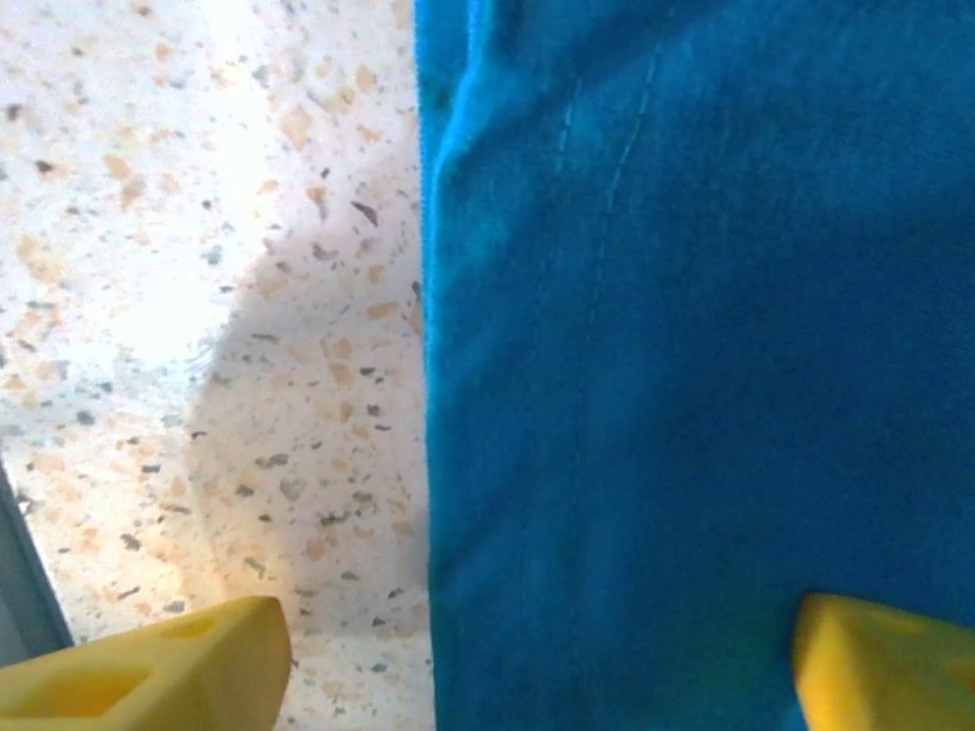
In this image, is the teal cloth at [741, 224] less than 90 millimeters from the tips of the fingers? Answer yes or no.
Answer:
Yes
